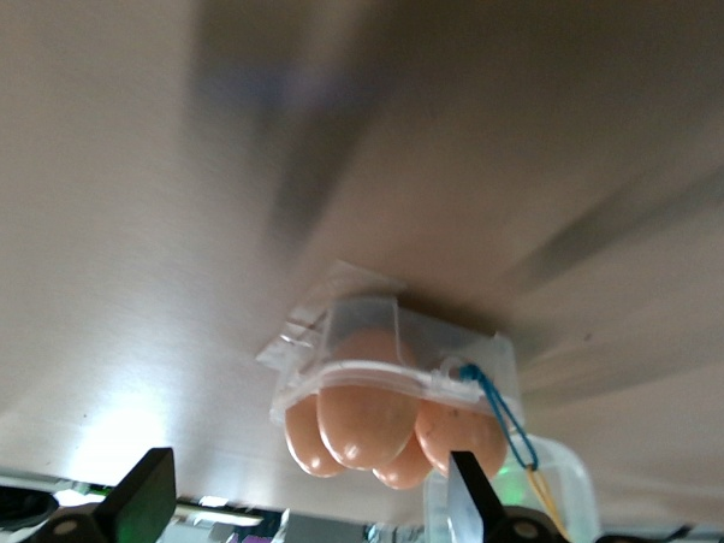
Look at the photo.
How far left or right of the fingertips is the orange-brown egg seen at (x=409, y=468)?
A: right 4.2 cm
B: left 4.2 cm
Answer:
A
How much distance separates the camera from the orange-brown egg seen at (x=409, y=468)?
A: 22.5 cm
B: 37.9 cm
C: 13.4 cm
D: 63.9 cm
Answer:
A
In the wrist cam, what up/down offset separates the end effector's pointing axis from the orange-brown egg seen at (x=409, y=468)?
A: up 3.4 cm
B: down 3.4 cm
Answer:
B
